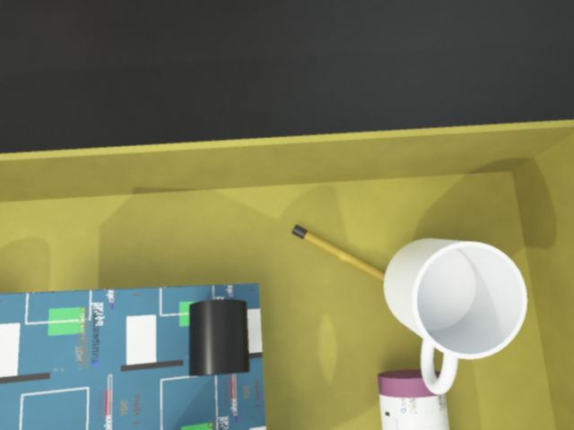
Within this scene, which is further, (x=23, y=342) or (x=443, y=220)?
(x=443, y=220)

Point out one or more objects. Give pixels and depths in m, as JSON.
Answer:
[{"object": "mug", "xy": [455, 301], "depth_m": 0.398}]

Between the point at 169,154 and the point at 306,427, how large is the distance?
0.270 m

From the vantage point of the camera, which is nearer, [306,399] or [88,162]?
[88,162]

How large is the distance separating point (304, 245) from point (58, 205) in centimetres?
24.9

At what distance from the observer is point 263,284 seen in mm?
442

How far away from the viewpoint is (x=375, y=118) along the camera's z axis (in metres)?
0.480

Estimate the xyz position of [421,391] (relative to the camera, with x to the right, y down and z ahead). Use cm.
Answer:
(10.9, 14.3, 37.0)

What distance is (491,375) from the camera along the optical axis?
42.4 cm

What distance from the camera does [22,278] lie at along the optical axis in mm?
443

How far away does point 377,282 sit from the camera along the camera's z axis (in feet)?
1.450

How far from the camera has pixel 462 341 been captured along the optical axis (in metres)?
0.354

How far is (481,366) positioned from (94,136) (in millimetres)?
444

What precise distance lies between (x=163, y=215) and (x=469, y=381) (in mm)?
331

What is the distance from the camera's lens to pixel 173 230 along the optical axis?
0.453 metres

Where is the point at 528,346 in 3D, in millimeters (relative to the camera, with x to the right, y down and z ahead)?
(227, 123, 430)

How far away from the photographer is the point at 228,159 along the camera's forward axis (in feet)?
1.227
